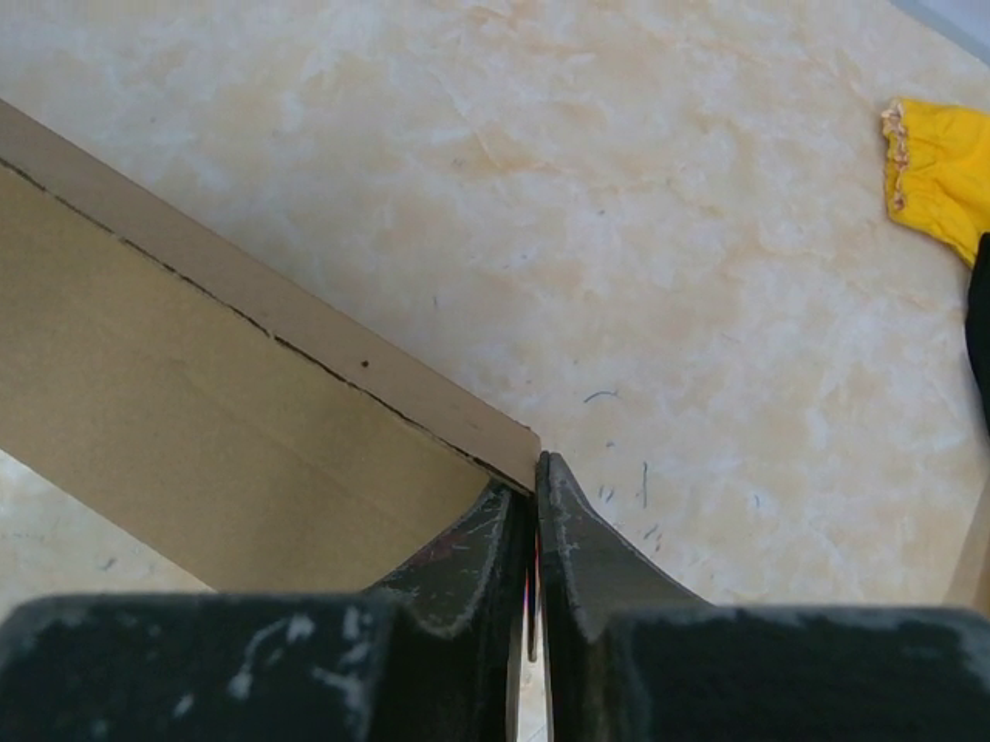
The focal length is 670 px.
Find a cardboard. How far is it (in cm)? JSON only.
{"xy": [105, 340], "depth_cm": 15.9}
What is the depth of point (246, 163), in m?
0.36
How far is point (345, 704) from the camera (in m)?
0.03
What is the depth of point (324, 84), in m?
0.38
